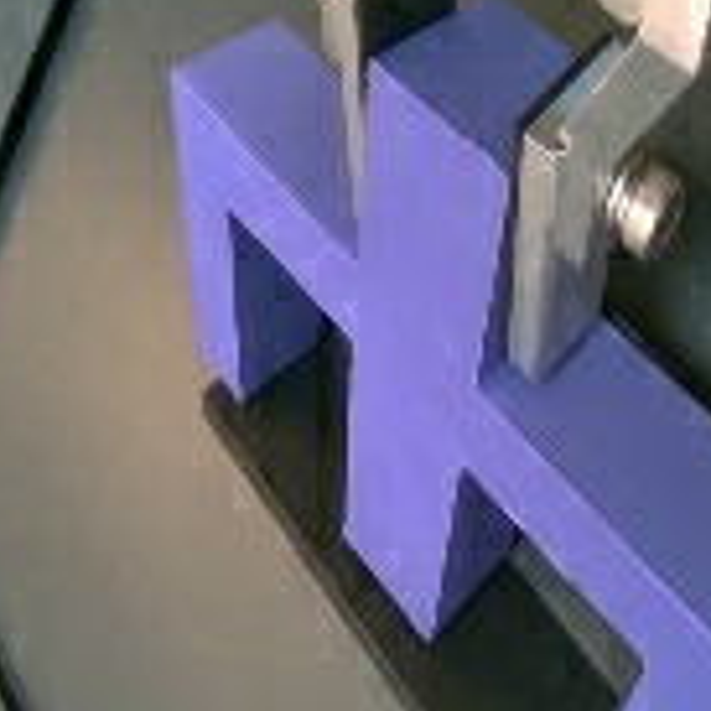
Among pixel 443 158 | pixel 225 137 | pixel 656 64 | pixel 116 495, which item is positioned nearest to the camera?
pixel 656 64

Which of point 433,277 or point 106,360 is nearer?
point 433,277

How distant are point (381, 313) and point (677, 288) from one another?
0.08m

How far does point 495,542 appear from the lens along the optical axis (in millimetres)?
193

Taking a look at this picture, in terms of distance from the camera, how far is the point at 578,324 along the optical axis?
13.8 cm

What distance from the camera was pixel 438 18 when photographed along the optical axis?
143 millimetres

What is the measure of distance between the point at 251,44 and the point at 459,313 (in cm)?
8.2

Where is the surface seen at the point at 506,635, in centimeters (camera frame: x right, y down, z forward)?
(3.8, 5.3, 19.7)

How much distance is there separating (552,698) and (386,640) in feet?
0.14

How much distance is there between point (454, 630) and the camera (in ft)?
0.65

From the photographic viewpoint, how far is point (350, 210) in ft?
0.54

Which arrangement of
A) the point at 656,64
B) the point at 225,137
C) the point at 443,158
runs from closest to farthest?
the point at 656,64 < the point at 443,158 < the point at 225,137

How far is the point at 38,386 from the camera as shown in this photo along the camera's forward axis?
0.32 metres

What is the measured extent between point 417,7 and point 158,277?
0.564ft

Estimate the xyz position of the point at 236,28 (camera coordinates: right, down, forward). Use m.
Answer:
(-0.039, -0.080, 0.276)

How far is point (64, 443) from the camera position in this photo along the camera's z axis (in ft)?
1.02

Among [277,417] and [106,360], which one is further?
[106,360]

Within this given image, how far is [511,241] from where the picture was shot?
128 mm

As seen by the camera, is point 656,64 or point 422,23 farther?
point 422,23

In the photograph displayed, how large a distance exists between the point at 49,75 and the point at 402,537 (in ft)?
0.72

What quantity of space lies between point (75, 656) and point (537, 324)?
0.23 meters

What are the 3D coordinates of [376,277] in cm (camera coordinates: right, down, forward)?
(0.4, -1.1, 15.5)

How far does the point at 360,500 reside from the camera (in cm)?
19.2
